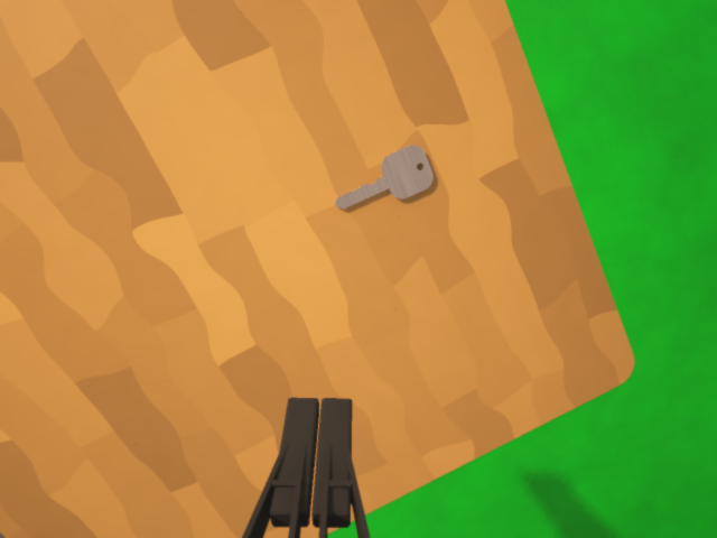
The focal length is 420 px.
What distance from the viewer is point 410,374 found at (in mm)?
267

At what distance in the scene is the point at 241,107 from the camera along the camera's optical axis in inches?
8.75

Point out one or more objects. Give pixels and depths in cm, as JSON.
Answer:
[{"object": "key", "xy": [394, 177], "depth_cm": 23.5}]

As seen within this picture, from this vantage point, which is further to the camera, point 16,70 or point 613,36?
point 613,36

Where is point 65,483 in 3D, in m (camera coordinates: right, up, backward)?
(-0.181, -0.133, -0.261)

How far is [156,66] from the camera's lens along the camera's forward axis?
21.4cm

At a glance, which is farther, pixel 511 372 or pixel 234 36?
pixel 511 372

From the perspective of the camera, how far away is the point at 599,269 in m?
0.26

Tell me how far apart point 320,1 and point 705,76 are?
223mm

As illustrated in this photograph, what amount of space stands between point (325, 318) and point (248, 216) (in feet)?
0.24

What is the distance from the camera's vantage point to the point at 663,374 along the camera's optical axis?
0.940 ft

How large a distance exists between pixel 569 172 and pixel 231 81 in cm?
19.7

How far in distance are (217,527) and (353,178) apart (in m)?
0.24

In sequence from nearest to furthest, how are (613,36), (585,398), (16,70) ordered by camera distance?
(16,70)
(613,36)
(585,398)

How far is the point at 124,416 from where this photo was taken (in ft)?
0.83

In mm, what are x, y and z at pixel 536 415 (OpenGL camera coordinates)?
(119, -98, -283)

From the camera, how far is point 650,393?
28.9cm

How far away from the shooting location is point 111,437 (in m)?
0.26
